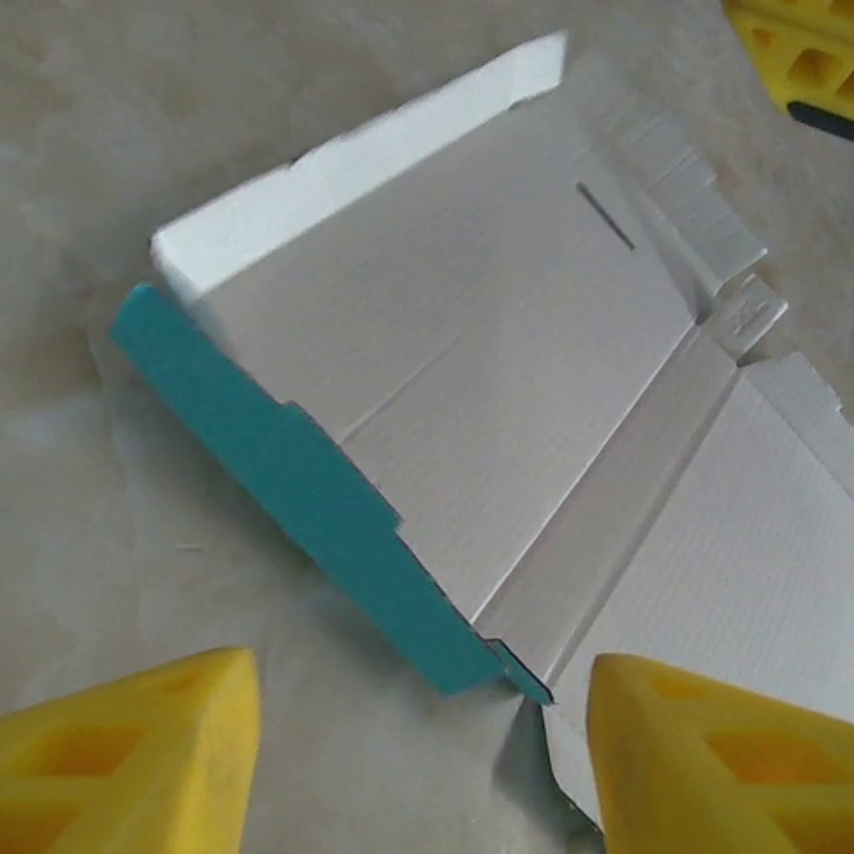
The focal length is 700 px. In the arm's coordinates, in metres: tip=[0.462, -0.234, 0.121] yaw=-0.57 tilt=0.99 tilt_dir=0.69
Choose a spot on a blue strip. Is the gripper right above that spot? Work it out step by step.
Blue strip: at (271, 445)
Spot straight below the gripper: (252, 732)
Gap right in the picture ≈ -0.012 m, after correcting for the viewing angle (in raw pixels, the point is right of the landing spot)
Gap up in the picture ≈ 0.059 m
Picture right, in the arm's axes = (cos(yaw), sin(yaw)) = (cos(-0.57), sin(-0.57)) = (0.842, -0.540)
Picture up, in the arm's axes = (-sin(yaw), cos(yaw)) = (0.540, 0.842)
Move = gap right · picture right + gap up · picture up = -0.012 · (0.842, -0.540) + 0.059 · (0.540, 0.842) = (0.022, 0.056) m
Target = tip + move = (0.462, -0.234) + (0.022, 0.056) = (0.484, -0.178) m
Distance to move = √(0.022² + 0.056²) = 0.060 m
Lined up (within 0.02 m)? 0.060 ≥ 0.02, so no
